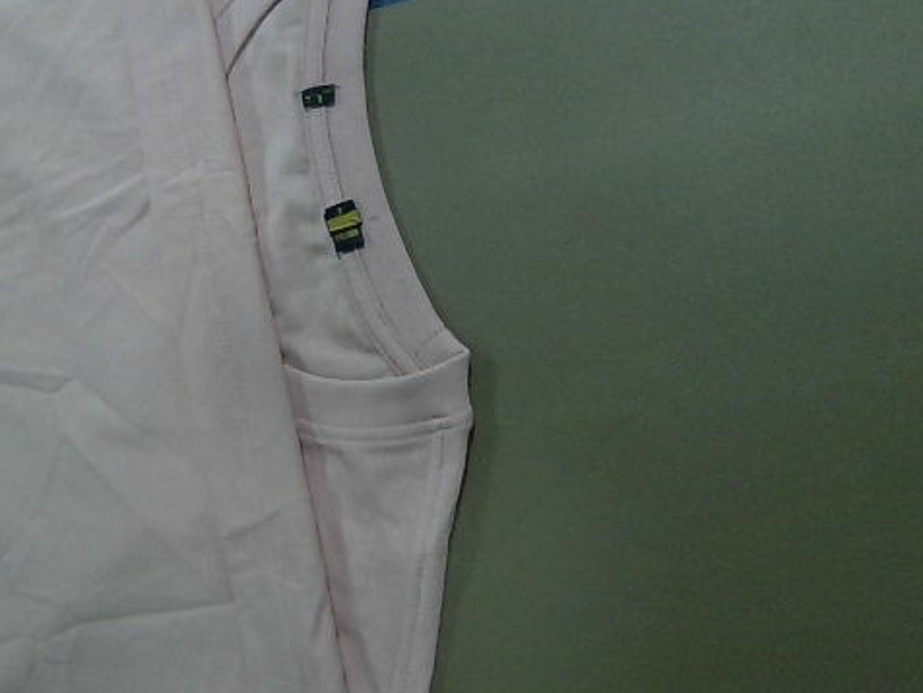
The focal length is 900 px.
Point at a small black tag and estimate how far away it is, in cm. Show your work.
Pixel: (344, 218)
Edge pixels: (337, 203), (354, 249)
Size in the image = √((354 - 337)² + (249 - 203)²) = 49 px
Actual size ≈ 1.7 cm
Distance = focal length · actual size / size in the image = 900 · 1.7 / 49 = 31.2 cm
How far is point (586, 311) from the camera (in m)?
0.288
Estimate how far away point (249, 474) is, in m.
0.310
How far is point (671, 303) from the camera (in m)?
0.280
